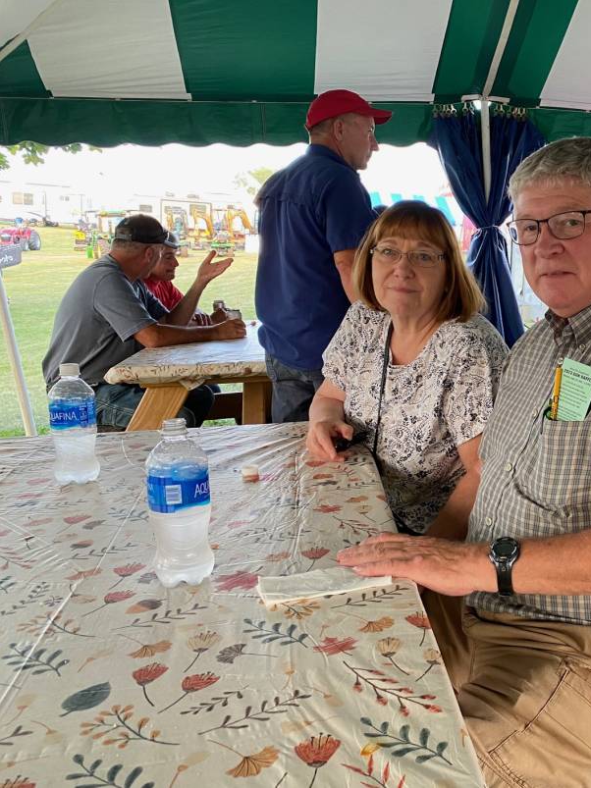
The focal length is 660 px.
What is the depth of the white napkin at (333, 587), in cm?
100.9
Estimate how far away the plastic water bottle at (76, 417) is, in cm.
154.8
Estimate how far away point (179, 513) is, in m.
1.061
